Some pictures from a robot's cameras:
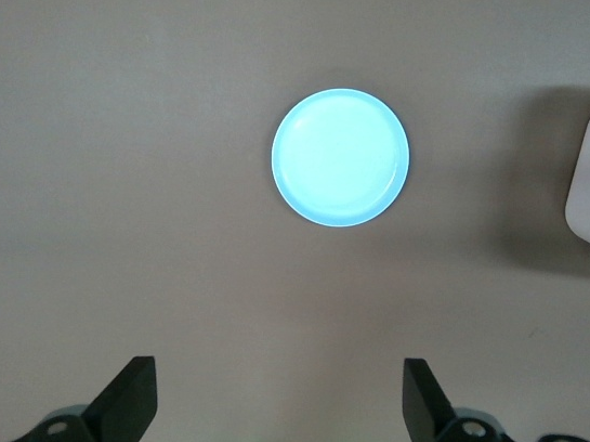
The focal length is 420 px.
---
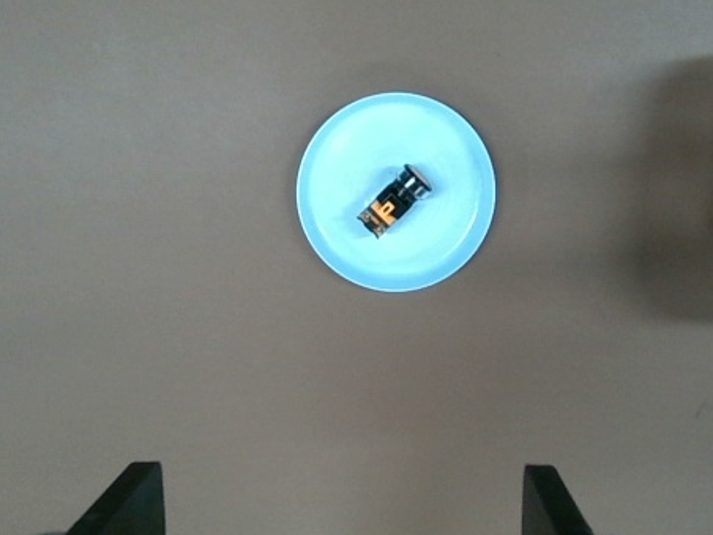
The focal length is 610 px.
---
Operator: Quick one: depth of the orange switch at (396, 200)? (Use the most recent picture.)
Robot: 550 millimeters
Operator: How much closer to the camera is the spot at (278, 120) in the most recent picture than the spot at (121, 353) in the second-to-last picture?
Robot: 97 millimeters
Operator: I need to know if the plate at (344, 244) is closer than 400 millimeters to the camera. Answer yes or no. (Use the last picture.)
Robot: no
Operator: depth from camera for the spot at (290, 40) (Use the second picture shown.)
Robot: 560 millimeters
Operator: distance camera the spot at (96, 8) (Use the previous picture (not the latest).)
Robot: 564 millimeters
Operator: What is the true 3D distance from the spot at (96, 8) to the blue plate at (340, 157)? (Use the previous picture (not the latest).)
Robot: 382 millimeters
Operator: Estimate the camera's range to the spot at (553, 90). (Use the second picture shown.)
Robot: 560 millimeters
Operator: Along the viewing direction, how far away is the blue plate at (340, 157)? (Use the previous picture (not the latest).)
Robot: 580 millimeters
